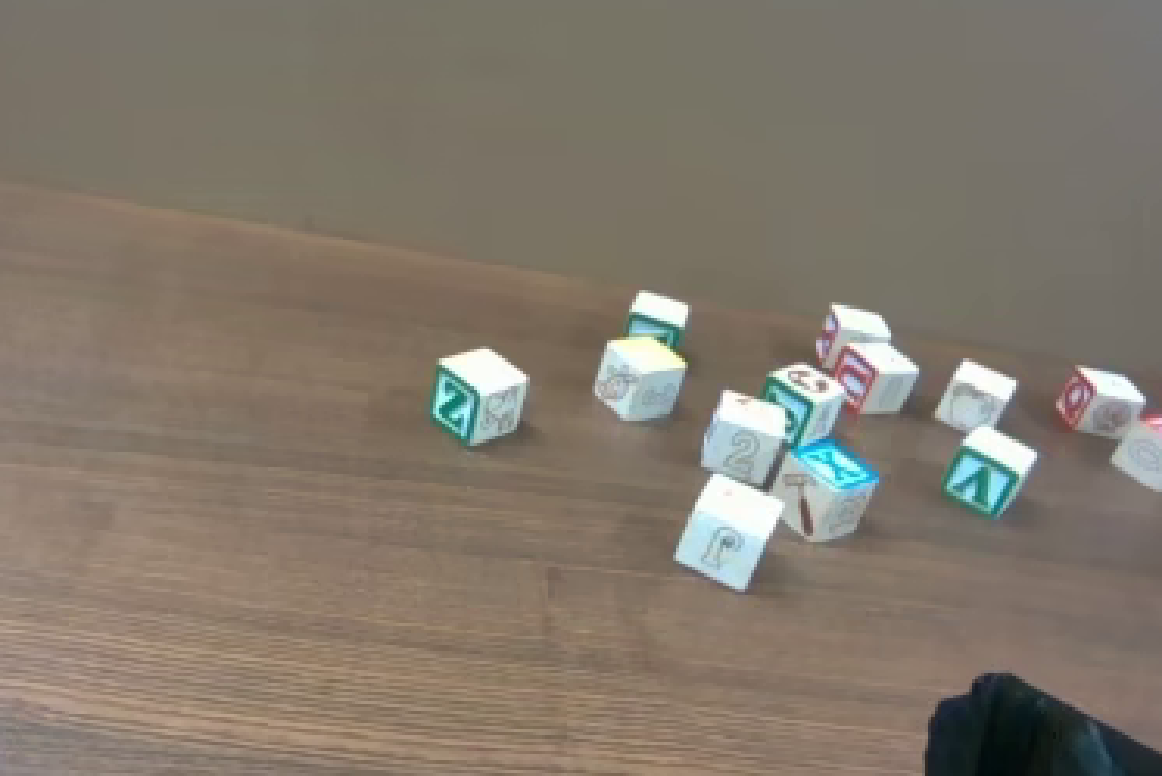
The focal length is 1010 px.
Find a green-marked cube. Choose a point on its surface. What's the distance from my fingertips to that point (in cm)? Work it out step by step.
Where the fingertips would meet: pixel (459, 730), depth ~ 9.5 cm
Green-marked cube: pixel (989, 469), depth ~ 48.0 cm
Forward = object depth - fingertip depth = 48.0 - 9.5 = 38.5 cm
Right of the fingertips ~ 24.9 cm
Down from the fingertips ~ 1.2 cm
Distance = sqrt(forward**2 + right**2 + down**2) = sqrt(38.5**2 + 24.9**2 + 1.2**2) = 45.9 cm
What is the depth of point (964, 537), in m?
0.467
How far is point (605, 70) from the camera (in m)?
0.578
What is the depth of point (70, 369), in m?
0.443
